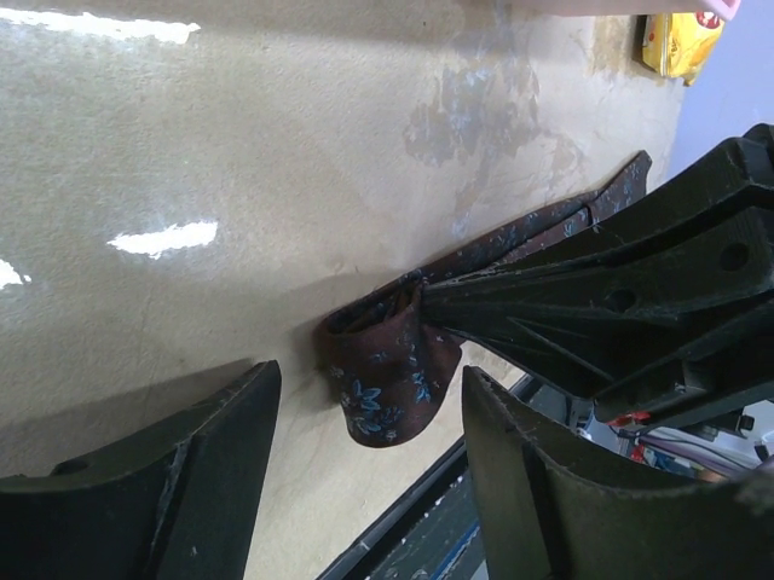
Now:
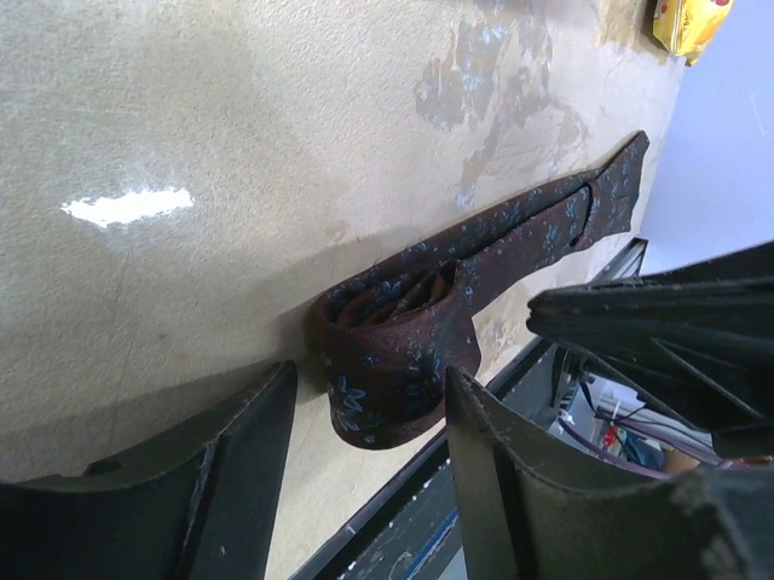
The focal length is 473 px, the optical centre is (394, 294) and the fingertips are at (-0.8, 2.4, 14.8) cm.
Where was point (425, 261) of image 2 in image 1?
[411, 281]
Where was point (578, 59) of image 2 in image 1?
[567, 90]
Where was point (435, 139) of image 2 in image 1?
[427, 175]
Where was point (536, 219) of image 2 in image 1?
[532, 241]
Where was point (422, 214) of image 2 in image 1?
[418, 243]
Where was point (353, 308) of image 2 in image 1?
[354, 328]
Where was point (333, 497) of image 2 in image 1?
[344, 511]
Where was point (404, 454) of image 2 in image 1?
[413, 471]
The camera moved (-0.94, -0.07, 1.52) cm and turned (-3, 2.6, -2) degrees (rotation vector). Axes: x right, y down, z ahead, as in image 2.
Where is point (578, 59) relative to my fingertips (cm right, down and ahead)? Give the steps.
In image 1: (567, 90)
Lens distortion: small
With the camera's turn undone = (567, 90) rotated by (3, -2.6, 2) degrees = (554, 69)
Parallax in x = 554 - 578 = -24 px
Pixels from centre = 554 - 394 = 160 px
Depth = (focal length × move right - pixels from centre × move ahead) / parallax = (473 × (-0.94) - 160 × 1.52) / (-24) = (-444.62 - 243.2) / (-24) = -687.82 / (-24) = 28.7 cm
Right of the camera ≈ 11.3 cm
Down from the camera ≈ -14.4 cm
Offset = (right, down, depth) - fingertips = (11.3, -14.4, 28.7) - (-0.8, 2.4, 14.8) = (12.1, -16.8, 13.9) cm
Would closing now pinch that exact spot? no
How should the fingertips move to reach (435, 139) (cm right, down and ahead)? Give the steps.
In image 1: (427, 175)
Lens distortion: small
With the camera's turn undone = (427, 175) rotated by (3, -2.6, 2) degrees = (410, 149)
Parallax in x = 410 - 435 = -25 px
Pixels from centre = 410 - 394 = 16 px
Depth = (focal length × move right - pixels from centre × move ahead) / parallax = (473 × (-0.94) - 16 × 1.52) / (-25) = (-444.62 - 24.32) / (-25) = -468.94 / (-25) = 18.8 cm
Right of the camera = (x - centre x) × depth / focal length = (435 - 394) × 18.8 / 473 = 1.6 cm
Down from the camera = (y - centre y) × depth / focal length = (139 - 294) × 18.8 / 473 = -6.2 cm
Offset = (right, down, depth) - fingertips = (1.6, -6.2, 18.8) - (-0.8, 2.4, 14.8) = (2.4, -8.6, 4.0) cm
Would closing now pinch that exact spot? no
